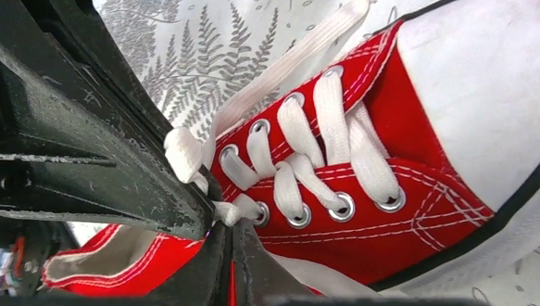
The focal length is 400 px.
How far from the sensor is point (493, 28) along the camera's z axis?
0.370 ft

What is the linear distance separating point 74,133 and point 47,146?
0.012m

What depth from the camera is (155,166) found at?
0.387 feet

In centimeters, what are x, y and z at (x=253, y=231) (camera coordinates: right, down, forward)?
(-0.6, 2.5, 12.7)

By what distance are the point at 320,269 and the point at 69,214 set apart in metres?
0.088

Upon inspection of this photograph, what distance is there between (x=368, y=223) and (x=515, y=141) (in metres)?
0.045

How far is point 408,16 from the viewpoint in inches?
5.31

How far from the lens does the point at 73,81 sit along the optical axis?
11.2 centimetres

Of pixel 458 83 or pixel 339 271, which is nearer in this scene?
pixel 458 83

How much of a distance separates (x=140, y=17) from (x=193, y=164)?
0.915 ft

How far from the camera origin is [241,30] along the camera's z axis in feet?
0.833

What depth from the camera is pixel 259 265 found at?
0.095 meters

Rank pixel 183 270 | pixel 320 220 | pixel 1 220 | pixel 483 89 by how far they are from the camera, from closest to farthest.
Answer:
1. pixel 183 270
2. pixel 483 89
3. pixel 320 220
4. pixel 1 220

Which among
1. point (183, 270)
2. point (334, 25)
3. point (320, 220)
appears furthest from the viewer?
point (334, 25)

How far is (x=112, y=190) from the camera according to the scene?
0.128 m

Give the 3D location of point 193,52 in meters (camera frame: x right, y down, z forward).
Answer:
(-0.055, -0.071, 0.284)

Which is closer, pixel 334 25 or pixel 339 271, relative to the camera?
pixel 339 271

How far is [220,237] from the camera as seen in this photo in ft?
0.387

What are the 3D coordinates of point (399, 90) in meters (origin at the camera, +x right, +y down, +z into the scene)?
(0.039, -0.019, 0.128)

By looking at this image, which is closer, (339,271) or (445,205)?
(445,205)

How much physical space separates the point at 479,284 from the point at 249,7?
0.638ft

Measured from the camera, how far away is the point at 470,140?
0.376ft

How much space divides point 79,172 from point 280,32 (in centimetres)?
14.4
